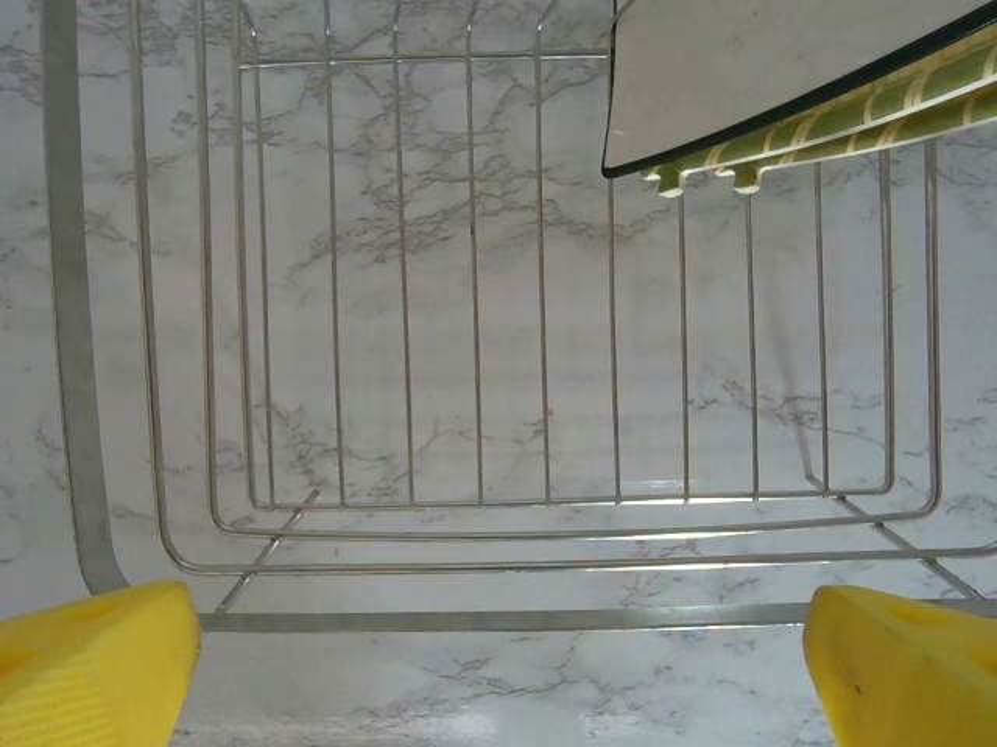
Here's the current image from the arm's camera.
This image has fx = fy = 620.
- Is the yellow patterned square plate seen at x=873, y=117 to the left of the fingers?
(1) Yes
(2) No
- (2)
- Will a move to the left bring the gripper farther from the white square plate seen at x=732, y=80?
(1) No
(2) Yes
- (2)
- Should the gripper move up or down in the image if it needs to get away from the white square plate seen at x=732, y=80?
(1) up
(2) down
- (2)
